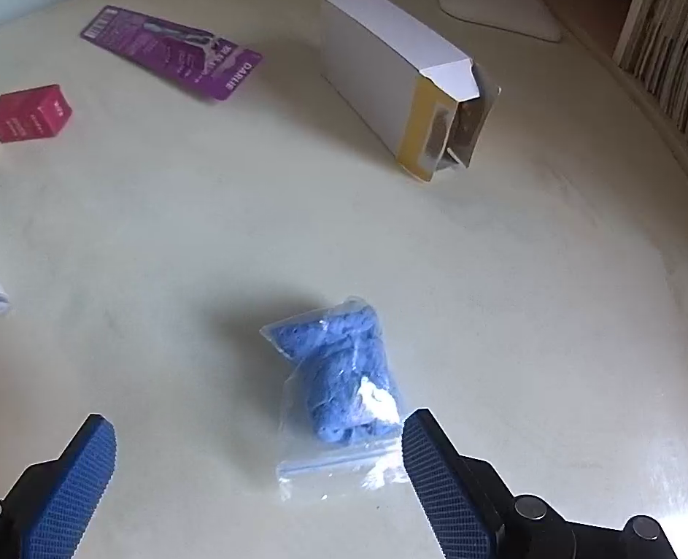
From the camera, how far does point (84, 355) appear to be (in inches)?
6.94

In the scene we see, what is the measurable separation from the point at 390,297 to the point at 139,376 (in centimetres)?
11.6

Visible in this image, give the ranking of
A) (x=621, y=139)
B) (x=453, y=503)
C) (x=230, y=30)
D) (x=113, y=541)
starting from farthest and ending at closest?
1. (x=230, y=30)
2. (x=621, y=139)
3. (x=113, y=541)
4. (x=453, y=503)

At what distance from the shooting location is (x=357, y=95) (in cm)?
25.0

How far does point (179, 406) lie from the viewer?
0.555 feet

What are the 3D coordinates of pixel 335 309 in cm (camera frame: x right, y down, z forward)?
(-0.3, 1.1, 17.0)

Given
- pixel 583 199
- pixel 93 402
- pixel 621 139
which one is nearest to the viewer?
pixel 93 402

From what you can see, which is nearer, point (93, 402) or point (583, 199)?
point (93, 402)

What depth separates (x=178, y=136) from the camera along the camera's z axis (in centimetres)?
24.7

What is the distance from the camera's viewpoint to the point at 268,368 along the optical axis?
180mm

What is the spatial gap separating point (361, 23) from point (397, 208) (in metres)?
0.102

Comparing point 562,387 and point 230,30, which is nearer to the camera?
point 562,387

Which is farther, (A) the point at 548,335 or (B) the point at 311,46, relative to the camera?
(B) the point at 311,46

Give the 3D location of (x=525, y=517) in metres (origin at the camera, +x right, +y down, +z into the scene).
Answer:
(0.037, 0.044, 0.072)

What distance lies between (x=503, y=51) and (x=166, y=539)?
39.1 centimetres

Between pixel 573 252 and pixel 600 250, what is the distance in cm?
2.1

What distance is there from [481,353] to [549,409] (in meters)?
0.041

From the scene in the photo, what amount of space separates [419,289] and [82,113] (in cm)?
25.5

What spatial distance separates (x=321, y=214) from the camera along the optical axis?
22.1cm

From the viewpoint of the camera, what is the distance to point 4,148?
248mm

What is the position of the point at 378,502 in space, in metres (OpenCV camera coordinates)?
(0.016, 0.084, 0.156)

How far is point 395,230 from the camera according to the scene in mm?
218

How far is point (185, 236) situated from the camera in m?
0.211
